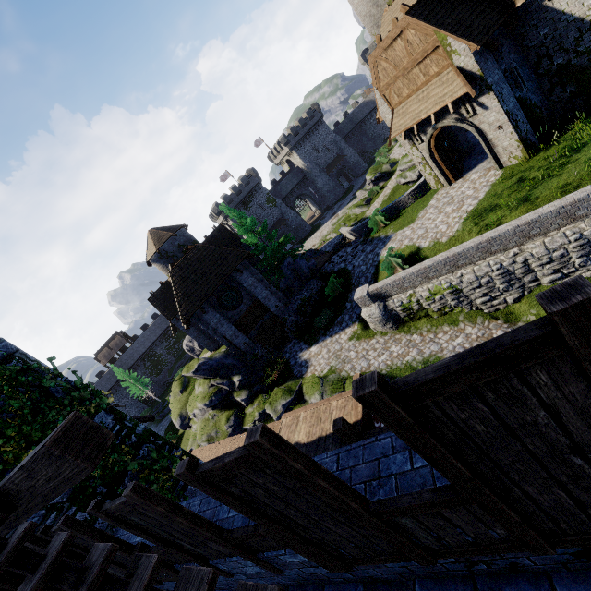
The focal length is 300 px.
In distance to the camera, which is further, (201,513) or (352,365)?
(352,365)

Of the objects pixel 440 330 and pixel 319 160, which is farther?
pixel 319 160

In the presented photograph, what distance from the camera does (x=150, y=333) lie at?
190 ft

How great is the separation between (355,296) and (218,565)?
50.5ft

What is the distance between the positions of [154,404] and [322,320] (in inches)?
1879

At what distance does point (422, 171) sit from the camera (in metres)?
20.2

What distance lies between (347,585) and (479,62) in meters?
18.6

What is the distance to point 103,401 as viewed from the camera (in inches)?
307

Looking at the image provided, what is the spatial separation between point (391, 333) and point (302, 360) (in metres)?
6.81

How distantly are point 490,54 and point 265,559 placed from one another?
19542mm

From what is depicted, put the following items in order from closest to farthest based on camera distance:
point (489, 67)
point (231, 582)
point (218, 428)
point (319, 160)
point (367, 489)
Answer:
point (367, 489)
point (231, 582)
point (489, 67)
point (218, 428)
point (319, 160)

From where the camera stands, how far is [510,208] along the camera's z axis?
13727 mm

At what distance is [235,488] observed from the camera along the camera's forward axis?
2.56 metres

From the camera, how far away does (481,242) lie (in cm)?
1349

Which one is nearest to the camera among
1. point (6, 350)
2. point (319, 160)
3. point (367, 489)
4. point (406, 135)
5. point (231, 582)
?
point (367, 489)

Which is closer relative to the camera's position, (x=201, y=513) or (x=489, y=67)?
(x=201, y=513)

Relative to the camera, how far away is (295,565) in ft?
11.4

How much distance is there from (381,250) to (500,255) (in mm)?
7725

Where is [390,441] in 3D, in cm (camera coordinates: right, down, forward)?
(104, 161, 324)

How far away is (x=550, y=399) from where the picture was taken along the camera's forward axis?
1426 millimetres

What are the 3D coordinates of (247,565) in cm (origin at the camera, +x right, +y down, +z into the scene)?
(-62, 347, 379)

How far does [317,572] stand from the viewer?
11.4 feet

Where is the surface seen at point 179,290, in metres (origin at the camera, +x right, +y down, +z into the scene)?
(-8.60, -0.38, 21.92)
